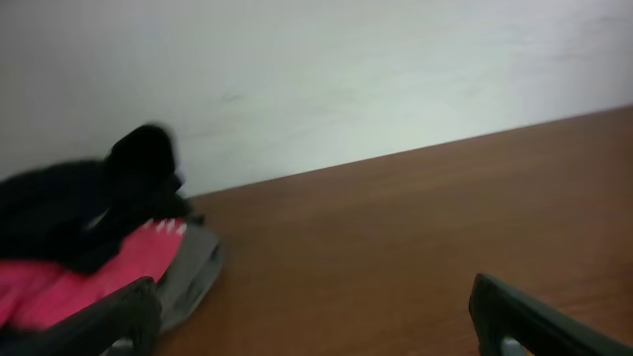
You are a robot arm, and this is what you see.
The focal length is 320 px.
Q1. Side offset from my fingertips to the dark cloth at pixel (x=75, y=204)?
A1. About 8.9 in to the left, I think.

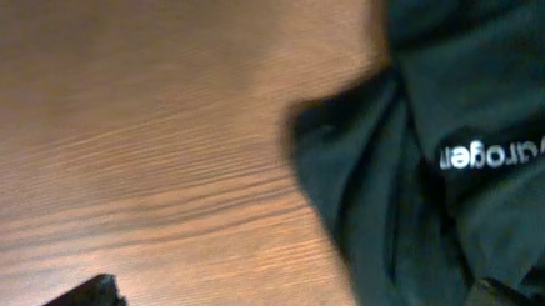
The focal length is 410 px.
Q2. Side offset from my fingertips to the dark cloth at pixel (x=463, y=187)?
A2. About 3.1 in to the right, I think.

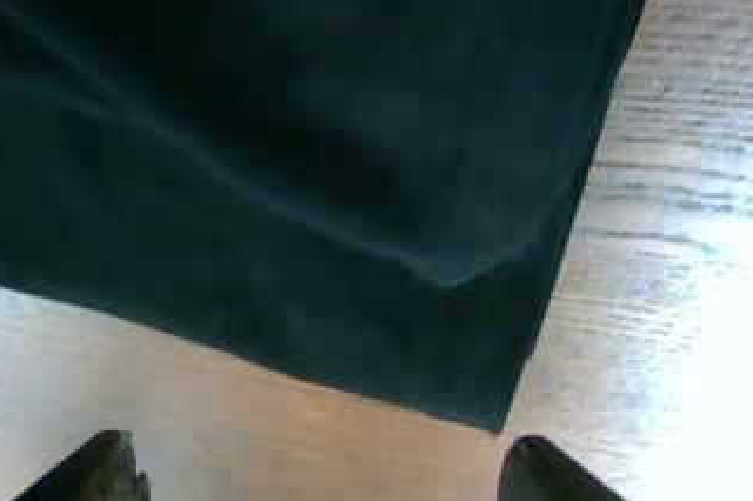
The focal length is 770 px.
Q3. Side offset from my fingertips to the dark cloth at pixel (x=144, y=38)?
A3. About 1.7 in to the left, I think.

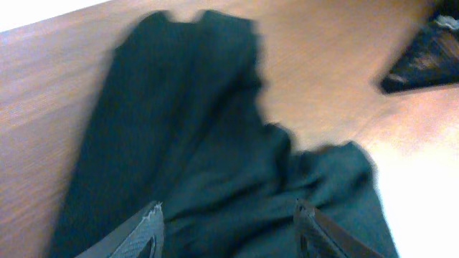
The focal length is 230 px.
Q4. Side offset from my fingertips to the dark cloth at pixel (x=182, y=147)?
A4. About 2.1 in to the left, I think.

